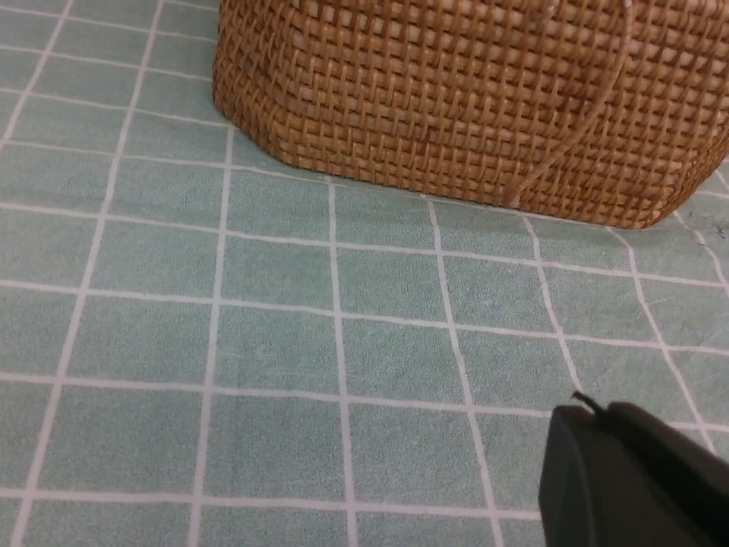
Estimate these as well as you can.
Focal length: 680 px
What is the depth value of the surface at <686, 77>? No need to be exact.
Roughly 30 cm
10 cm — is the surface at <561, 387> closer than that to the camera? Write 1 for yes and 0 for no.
0
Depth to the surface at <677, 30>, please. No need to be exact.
Roughly 28 cm
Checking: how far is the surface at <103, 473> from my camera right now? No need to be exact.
Roughly 21 cm
